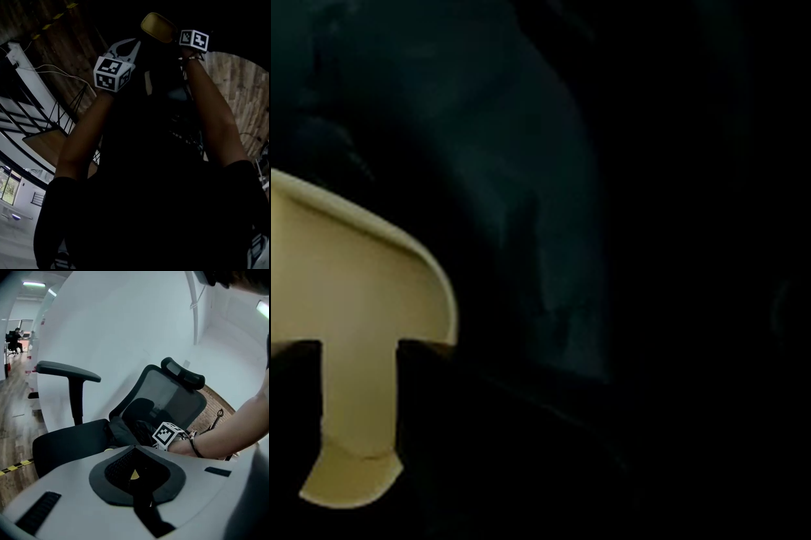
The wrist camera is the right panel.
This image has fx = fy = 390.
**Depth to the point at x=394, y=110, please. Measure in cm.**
13.8 cm

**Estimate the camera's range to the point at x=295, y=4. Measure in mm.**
187 mm

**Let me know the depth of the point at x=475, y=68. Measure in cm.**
12.5 cm

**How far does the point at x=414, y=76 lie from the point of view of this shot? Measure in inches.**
5.2 in

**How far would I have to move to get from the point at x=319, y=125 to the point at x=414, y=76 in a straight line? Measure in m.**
0.072 m

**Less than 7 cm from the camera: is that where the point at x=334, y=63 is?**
no

